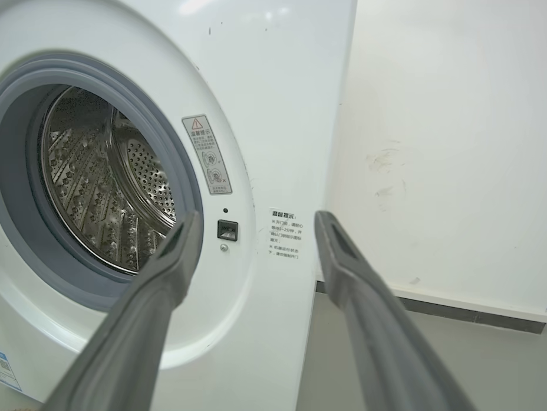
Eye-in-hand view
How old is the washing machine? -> The photo can't show how old it is.
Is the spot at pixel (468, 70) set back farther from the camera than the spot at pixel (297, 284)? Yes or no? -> yes
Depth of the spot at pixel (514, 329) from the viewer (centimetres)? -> about 89 centimeters
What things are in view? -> A white front-loading machine with a metal drum and labels, a white wall with a dark skirting strip, a grey floor and two gripper fingers.
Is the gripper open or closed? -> It's open.
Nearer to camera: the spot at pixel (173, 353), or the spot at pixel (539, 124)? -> the spot at pixel (173, 353)
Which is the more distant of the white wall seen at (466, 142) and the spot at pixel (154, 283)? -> the white wall seen at (466, 142)
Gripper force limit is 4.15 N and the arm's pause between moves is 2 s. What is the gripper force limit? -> 4.15 N
